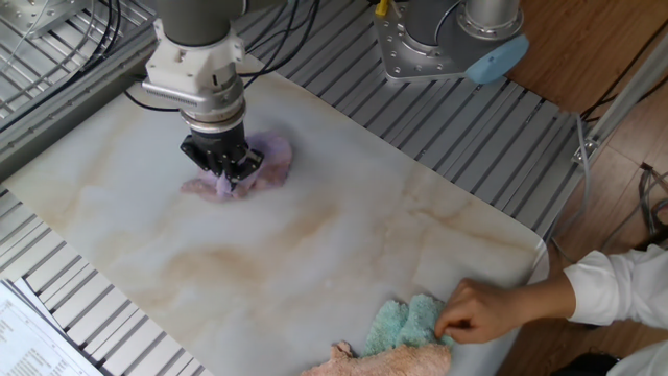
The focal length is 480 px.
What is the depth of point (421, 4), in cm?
92.8
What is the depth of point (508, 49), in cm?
84.0
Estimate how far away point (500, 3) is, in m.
0.764
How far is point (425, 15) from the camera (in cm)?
93.2
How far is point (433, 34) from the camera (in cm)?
93.8
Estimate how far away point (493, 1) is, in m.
0.764
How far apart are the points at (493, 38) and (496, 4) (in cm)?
6.7
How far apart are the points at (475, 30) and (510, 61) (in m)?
0.115
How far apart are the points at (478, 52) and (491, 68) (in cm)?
3.7
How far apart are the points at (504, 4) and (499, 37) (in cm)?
6.6
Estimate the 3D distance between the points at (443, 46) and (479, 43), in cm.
10.4
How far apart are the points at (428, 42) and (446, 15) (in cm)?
9.6
